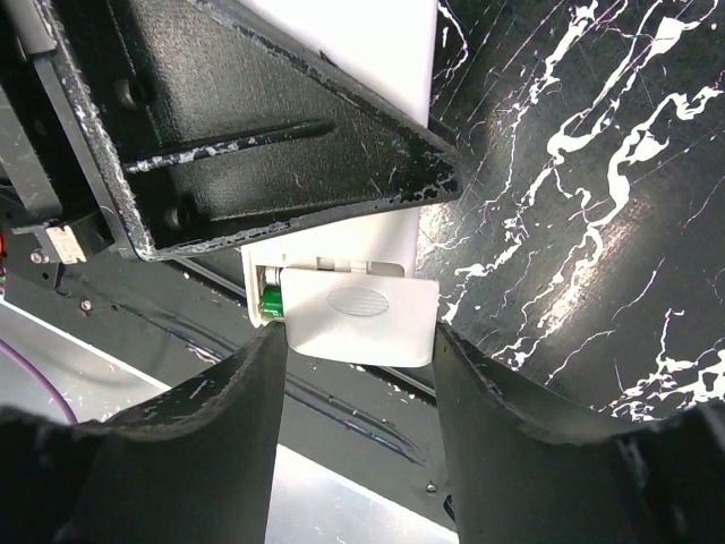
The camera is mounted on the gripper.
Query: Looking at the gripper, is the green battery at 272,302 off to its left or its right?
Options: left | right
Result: left
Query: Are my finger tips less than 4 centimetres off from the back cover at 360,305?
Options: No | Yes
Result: Yes
